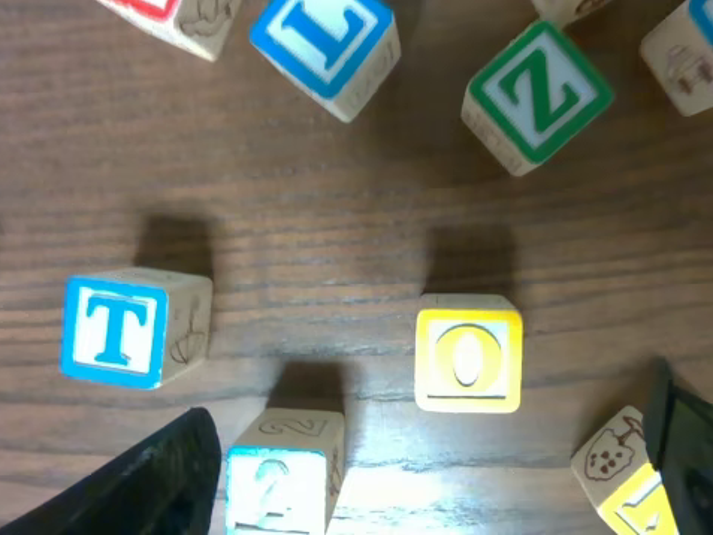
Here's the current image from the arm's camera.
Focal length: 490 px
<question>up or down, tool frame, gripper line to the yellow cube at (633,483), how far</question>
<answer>It's 0.045 meters down.</answer>
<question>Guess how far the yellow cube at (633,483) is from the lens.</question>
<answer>Looks like 0.139 meters.</answer>
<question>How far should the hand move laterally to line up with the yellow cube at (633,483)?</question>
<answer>It's 0.061 meters right.</answer>
